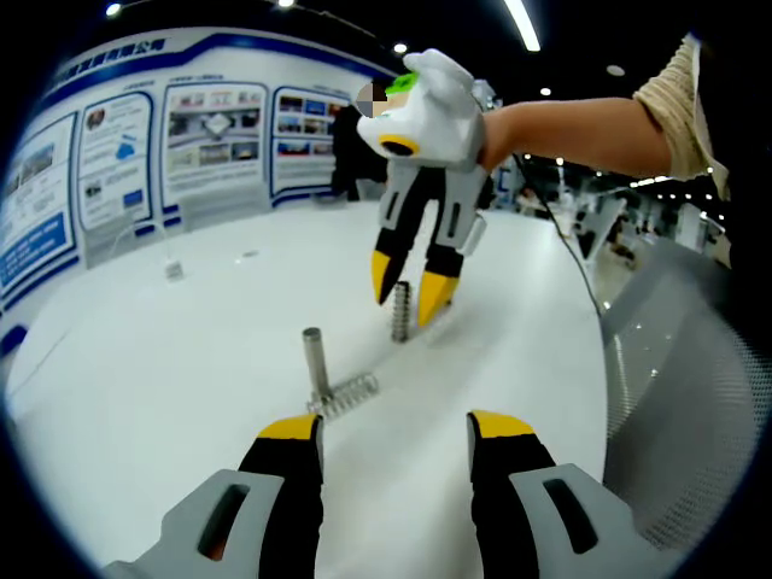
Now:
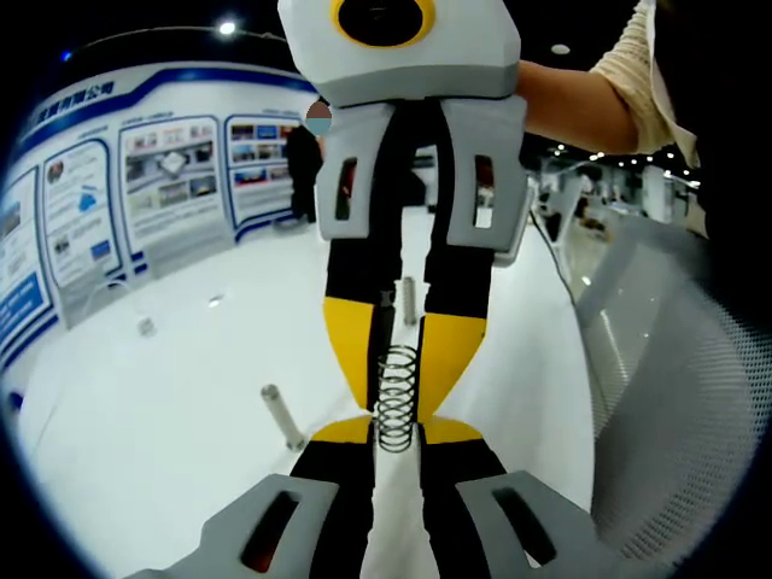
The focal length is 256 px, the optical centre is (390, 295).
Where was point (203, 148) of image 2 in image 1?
[249, 115]
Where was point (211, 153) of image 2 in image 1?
[257, 120]
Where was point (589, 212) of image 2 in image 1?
[621, 239]
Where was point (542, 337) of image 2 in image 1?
[566, 338]
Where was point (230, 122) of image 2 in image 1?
[280, 93]
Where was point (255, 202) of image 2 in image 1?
[295, 173]
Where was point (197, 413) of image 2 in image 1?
[219, 355]
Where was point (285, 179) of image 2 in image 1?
[328, 155]
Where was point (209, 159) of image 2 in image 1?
[254, 126]
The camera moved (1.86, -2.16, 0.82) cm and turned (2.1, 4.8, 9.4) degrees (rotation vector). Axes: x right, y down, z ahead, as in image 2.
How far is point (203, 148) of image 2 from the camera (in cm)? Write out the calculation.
Same point in image 1: (249, 115)
Lens distortion: too large to triangulate
Depth by eye ≈ 144.0 cm
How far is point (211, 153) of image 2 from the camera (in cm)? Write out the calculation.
Same point in image 1: (257, 120)
Lens distortion: too large to triangulate
Depth by eye ≈ 152.8 cm
